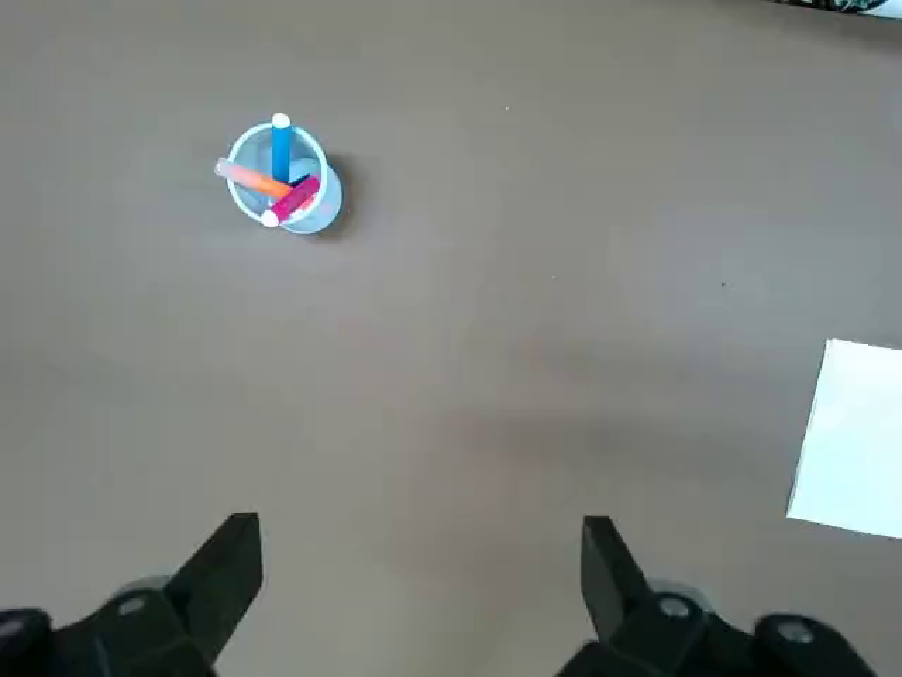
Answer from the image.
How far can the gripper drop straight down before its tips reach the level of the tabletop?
I'd estimate 17.8 in.

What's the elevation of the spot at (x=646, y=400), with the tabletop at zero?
Its height is 0.0 in.

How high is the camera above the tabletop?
It's 23.7 in up.

